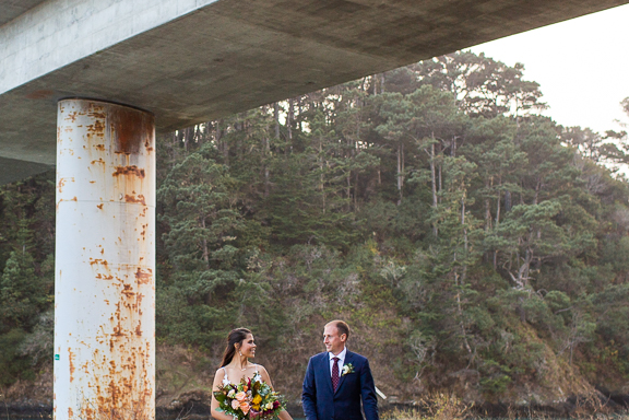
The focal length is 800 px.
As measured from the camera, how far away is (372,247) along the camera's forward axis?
44446 mm

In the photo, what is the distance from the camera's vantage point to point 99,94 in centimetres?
1091

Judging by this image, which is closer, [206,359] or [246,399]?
[246,399]

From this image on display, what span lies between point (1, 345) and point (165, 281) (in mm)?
8450

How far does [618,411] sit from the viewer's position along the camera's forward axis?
1536 inches

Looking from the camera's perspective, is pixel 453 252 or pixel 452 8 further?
pixel 453 252

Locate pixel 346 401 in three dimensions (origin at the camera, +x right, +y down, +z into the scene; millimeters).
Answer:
(242, 1571, 6704)

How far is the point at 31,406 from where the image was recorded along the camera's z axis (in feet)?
109

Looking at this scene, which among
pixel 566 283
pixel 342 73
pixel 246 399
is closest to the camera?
pixel 246 399

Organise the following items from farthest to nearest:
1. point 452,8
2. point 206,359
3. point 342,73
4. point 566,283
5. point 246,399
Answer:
point 566,283
point 206,359
point 342,73
point 452,8
point 246,399

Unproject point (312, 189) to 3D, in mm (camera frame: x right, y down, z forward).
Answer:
(-198, -1143, 45301)

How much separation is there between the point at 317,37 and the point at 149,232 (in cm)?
399

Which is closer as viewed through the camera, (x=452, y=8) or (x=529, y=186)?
(x=452, y=8)

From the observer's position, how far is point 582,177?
172 feet

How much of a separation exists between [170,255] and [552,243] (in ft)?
66.4

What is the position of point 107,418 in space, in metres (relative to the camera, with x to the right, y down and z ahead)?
(-2.77, 2.80, 10.44)

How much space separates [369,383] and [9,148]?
942 centimetres

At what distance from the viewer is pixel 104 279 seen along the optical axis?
1069cm

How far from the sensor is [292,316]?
1531 inches

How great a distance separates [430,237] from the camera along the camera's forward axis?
152 feet

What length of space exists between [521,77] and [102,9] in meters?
55.5

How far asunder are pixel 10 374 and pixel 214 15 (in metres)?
30.5

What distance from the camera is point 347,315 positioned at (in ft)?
131
